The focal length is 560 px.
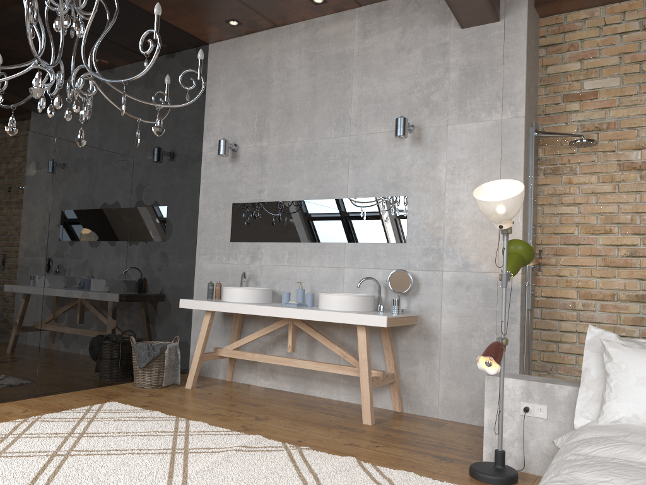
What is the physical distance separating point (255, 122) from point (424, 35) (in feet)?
5.84

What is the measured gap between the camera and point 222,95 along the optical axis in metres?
5.63

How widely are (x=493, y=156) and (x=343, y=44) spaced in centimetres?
173

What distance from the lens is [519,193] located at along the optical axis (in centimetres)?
283

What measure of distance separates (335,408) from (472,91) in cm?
265

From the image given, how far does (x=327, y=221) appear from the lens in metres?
4.84

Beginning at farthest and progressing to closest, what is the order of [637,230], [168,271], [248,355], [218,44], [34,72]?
1. [218,44]
2. [168,271]
3. [248,355]
4. [34,72]
5. [637,230]

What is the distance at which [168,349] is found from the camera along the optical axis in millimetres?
4774

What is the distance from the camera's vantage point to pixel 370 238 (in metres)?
4.60

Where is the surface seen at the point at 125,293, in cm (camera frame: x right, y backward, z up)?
(-174, -492, -45)

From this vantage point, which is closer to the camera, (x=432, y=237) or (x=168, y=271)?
(x=432, y=237)

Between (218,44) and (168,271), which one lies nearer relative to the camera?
(168,271)

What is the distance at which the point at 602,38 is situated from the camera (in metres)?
3.21

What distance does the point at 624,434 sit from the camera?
2298mm

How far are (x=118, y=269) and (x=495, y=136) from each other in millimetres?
3301

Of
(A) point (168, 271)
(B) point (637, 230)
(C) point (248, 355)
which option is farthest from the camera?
(A) point (168, 271)

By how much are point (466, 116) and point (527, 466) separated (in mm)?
2491

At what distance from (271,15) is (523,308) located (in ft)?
11.3

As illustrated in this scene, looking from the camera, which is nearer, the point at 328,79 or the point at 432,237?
the point at 432,237

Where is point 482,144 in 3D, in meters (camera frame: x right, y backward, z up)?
(1.19, -4.18, 0.73)

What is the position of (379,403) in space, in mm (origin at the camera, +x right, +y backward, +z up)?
(449, -4453, -1283)

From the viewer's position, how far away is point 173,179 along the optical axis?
5390mm

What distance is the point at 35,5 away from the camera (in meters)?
2.51
